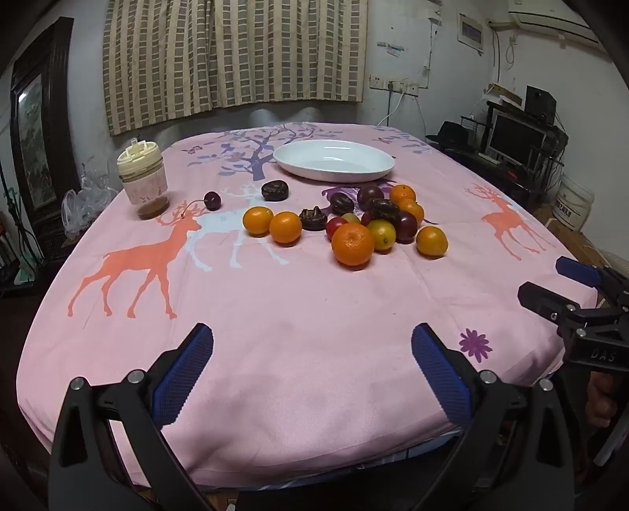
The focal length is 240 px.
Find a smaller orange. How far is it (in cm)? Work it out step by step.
Location: (285, 228)
Endpoints: (269, 227), (302, 227)
Apparent span = 302 - 269 = 33 px
True span ≈ 3.9 cm
Distance from the camera = focal length × true span / apparent span = 240 × 3.9 / 33 = 28.4 cm
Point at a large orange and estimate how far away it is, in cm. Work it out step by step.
Location: (352, 240)
Endpoints: (347, 223), (358, 265)
Apparent span = √((358 - 347)² + (265 - 223)²) = 43 px
True span ≈ 4.5 cm
Distance from the camera = focal length × true span / apparent span = 240 × 4.5 / 43 = 25.1 cm
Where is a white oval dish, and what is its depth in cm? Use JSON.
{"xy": [322, 160], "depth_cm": 52.7}
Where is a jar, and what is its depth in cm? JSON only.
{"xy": [140, 164], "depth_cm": 28.5}
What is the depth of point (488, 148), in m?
1.244
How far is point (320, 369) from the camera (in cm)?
16.4
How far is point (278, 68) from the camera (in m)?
0.913
